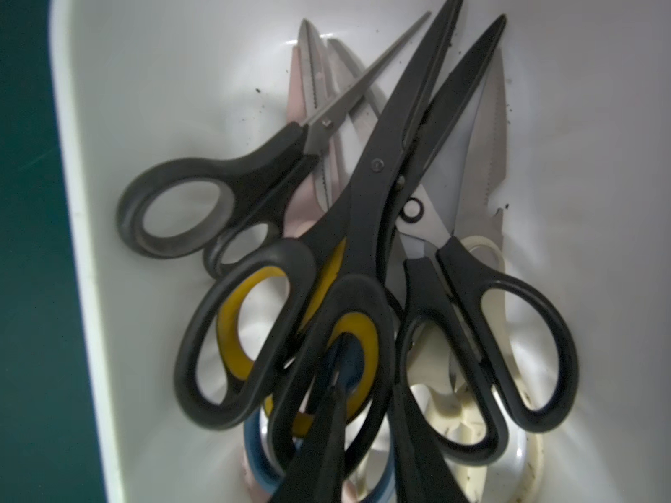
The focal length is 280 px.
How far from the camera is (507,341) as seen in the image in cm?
12.3

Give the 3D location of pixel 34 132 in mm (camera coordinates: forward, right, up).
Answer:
(164, -163, 60)

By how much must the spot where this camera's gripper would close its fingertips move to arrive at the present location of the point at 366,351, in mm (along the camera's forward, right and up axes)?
(1, 4, 18)

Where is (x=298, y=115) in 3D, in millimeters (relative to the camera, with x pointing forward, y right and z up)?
(130, -17, 58)

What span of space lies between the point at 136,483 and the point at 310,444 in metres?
0.066

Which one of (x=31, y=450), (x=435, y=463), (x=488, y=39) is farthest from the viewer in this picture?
(x=31, y=450)

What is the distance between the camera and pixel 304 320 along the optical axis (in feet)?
0.342

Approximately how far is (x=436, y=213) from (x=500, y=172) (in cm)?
3.2

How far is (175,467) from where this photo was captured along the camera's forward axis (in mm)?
105

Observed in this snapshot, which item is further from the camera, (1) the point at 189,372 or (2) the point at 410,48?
(2) the point at 410,48

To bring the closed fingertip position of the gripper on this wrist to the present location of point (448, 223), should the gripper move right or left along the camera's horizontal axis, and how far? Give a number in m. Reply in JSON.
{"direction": "right", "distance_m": 0.045}

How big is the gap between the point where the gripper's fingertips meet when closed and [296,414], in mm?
20

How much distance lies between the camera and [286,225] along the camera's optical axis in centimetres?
12.8

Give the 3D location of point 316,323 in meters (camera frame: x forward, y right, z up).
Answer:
(0.097, -0.006, -0.023)

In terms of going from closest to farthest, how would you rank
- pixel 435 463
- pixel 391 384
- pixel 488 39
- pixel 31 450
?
pixel 435 463 → pixel 391 384 → pixel 488 39 → pixel 31 450

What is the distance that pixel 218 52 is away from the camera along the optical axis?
116 millimetres

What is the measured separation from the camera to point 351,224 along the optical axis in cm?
10.4

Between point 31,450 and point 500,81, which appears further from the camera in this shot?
point 31,450

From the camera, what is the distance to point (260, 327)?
13.4cm

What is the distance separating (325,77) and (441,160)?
0.207 feet

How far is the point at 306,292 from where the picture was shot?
0.332ft

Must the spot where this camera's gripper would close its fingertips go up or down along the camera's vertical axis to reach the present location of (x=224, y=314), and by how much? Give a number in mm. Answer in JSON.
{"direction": "up", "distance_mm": 29}

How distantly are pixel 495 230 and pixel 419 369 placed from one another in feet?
0.216

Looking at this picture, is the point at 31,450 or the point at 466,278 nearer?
the point at 466,278

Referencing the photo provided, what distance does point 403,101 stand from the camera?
106mm

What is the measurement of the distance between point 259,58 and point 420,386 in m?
0.156

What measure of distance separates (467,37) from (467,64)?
0.015 meters
